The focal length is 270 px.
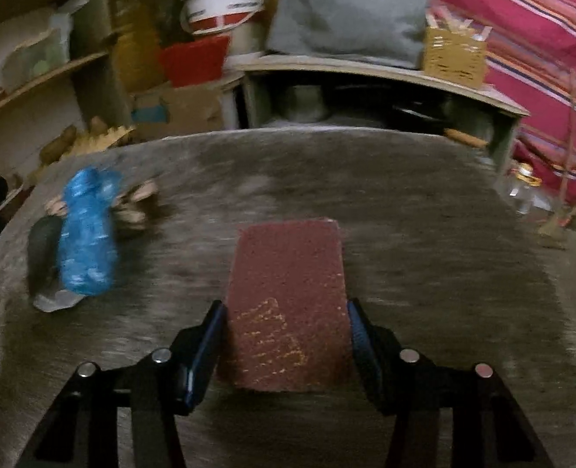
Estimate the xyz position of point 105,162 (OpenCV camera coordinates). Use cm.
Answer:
(-27.4, -10.9, 32.5)

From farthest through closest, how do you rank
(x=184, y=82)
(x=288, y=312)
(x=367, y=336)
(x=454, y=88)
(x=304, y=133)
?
(x=184, y=82), (x=454, y=88), (x=304, y=133), (x=288, y=312), (x=367, y=336)

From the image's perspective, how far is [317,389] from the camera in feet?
0.289

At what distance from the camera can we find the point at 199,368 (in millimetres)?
74

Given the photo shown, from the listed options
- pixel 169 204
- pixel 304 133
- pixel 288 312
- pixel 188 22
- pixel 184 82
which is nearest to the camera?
pixel 288 312

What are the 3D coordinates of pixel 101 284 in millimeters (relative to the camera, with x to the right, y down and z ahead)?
(-117, 32, 136)

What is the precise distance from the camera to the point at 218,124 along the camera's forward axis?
590mm

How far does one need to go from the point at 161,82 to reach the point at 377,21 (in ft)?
2.363

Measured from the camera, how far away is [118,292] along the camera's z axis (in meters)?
0.175

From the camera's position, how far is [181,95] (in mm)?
582

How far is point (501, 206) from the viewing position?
21.5 centimetres

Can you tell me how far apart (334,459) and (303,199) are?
8.02 inches

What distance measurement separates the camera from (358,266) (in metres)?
0.183

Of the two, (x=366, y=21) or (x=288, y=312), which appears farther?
(x=366, y=21)

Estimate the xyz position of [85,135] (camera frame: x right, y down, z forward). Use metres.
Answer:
(-0.688, -0.334, 0.672)

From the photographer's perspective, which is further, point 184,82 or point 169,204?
point 184,82

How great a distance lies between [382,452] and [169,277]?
0.181 metres

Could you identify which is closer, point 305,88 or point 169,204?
point 169,204

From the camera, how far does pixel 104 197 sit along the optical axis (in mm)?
174

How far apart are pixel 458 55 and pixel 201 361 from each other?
0.742m

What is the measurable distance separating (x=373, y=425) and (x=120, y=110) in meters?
0.887

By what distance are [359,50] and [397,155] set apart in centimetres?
49.8

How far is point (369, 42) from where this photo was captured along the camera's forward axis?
0.546m
